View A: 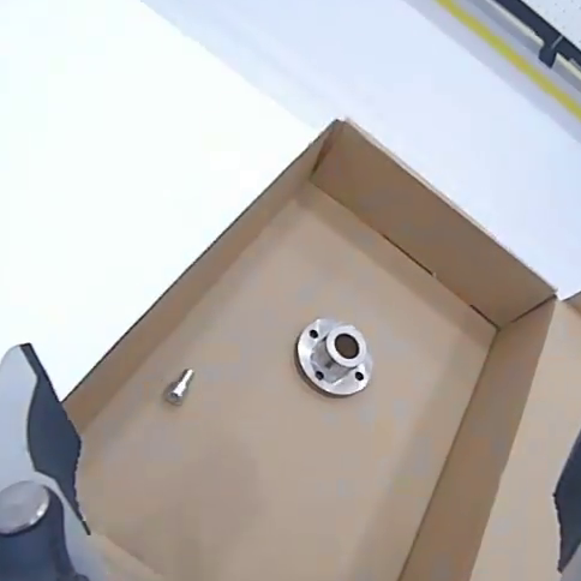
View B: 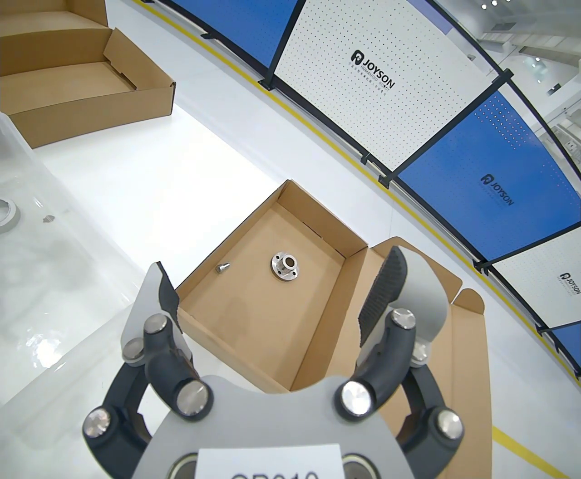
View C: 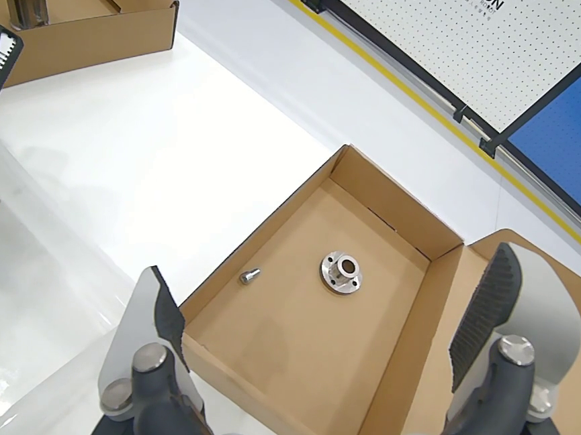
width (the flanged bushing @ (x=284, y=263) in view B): 5 centimeters
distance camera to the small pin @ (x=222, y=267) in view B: 34 centimeters
